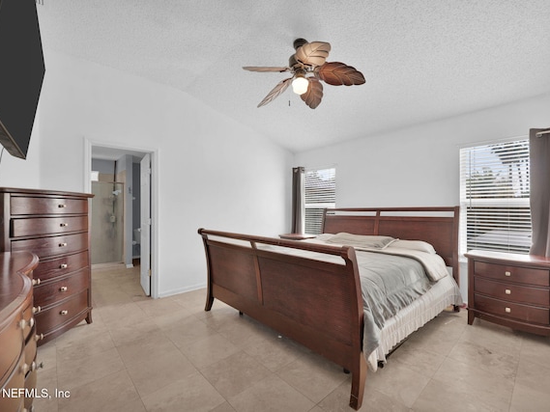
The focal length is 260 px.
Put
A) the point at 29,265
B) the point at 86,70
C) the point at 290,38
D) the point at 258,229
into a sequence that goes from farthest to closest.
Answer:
the point at 258,229 > the point at 86,70 > the point at 290,38 > the point at 29,265

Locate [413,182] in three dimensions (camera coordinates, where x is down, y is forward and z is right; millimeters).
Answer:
(-325, 3734, 1947)

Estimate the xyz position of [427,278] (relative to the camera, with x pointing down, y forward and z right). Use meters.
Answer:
(0.71, 2.61, 1.50)

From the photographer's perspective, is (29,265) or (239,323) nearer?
(29,265)

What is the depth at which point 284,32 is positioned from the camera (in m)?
2.52

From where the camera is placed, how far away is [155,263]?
11.7 ft

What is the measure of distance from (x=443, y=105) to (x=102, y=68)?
164 inches

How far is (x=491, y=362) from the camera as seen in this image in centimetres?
209

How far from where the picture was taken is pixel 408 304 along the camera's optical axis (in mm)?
2208

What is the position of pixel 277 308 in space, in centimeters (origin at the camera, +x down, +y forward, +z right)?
(88, 226, 2)

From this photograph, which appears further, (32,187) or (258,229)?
(258,229)

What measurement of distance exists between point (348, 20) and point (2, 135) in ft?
8.32

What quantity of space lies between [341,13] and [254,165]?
115 inches

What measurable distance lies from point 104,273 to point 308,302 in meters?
4.47

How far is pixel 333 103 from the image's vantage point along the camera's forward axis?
3.57 metres

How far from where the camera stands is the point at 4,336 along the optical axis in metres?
0.71

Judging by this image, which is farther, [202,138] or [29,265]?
[202,138]

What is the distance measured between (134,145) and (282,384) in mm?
3203

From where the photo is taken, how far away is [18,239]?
79.1 inches

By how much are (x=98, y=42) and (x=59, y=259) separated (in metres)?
2.27

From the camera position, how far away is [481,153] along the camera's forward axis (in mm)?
3215

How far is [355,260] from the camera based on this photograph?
162 cm

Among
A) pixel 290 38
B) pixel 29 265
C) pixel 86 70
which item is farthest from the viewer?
pixel 86 70
